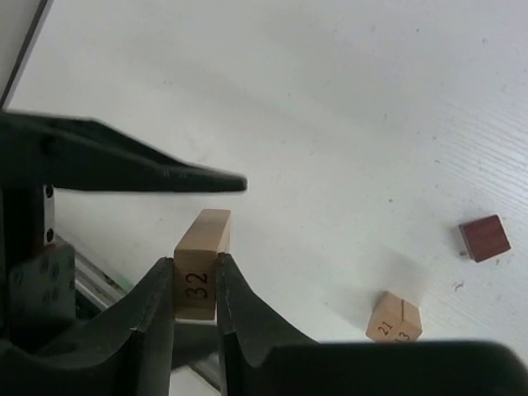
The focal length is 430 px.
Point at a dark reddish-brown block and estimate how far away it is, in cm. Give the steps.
Location: (485, 237)
Edges: (479, 220), (492, 258)
Span in the image = √((492 − 479)² + (258 − 220)²) = 40 px
True span ≈ 3.1 cm
Distance = focal length × true span ÷ span in the image = 430 × 3.1 ÷ 40 = 33.3 cm
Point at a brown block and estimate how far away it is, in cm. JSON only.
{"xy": [205, 239], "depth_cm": 15.8}
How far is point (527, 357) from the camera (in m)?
0.333
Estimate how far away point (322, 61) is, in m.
0.399
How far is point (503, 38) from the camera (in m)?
0.341
